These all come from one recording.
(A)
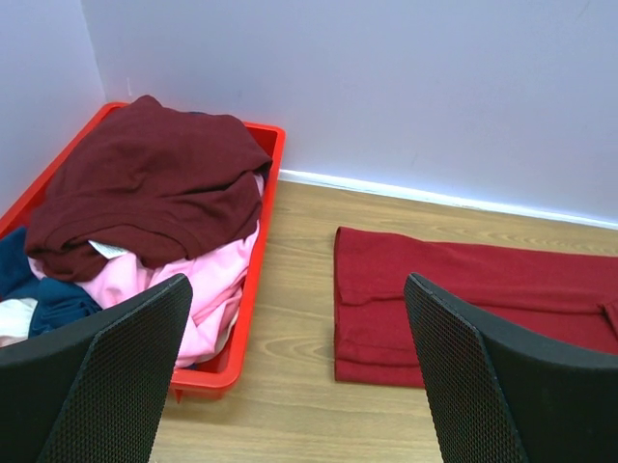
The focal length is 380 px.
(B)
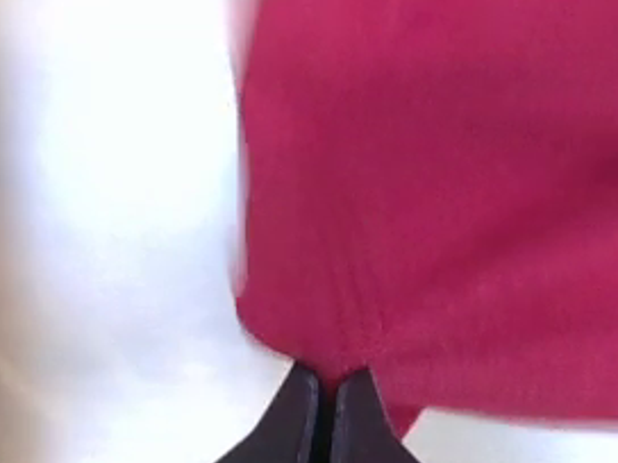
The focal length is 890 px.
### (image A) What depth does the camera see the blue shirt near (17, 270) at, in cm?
39

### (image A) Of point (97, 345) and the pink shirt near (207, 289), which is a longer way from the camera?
pink shirt near (207, 289)

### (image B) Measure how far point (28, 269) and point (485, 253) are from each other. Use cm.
13

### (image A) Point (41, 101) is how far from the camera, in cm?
46

